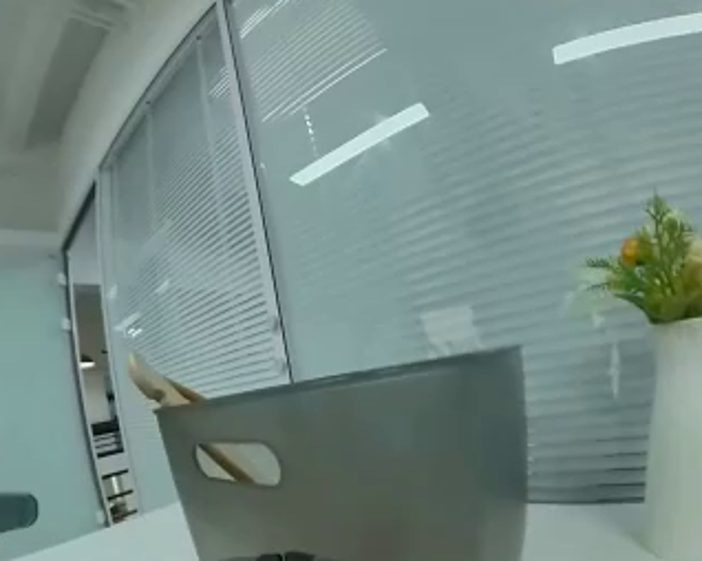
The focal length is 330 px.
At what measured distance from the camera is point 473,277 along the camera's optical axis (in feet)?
1.785

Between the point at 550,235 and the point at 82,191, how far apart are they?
2263 mm

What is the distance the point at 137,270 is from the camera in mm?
1182

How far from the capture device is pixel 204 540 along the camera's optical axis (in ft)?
0.561

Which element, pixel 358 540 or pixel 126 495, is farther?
pixel 126 495

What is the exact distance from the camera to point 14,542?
0.943 meters

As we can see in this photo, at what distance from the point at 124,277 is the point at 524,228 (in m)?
1.427

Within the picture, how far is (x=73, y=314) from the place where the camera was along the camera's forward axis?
6.124 feet

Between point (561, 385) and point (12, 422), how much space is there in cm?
262.2

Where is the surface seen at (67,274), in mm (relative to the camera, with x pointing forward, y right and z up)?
(1945, -2009, 172)

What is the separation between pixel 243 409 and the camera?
0.152 meters

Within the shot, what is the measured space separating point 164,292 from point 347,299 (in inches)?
28.95

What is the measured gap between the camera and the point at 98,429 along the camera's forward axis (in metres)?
1.721

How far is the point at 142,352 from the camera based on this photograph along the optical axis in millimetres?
1112

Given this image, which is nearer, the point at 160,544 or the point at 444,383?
the point at 444,383

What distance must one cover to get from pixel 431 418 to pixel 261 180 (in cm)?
80.2

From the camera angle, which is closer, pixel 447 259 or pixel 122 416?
pixel 447 259

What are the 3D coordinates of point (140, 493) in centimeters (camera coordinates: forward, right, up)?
(107.8, -92.9, -90.7)

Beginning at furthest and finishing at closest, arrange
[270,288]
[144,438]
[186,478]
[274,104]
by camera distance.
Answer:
[144,438] → [274,104] → [270,288] → [186,478]

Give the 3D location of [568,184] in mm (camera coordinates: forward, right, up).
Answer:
(489, 322, 156)

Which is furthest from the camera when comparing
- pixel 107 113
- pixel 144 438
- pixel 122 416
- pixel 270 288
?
pixel 107 113

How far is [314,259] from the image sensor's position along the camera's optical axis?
0.709 m

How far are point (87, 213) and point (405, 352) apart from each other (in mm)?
2217
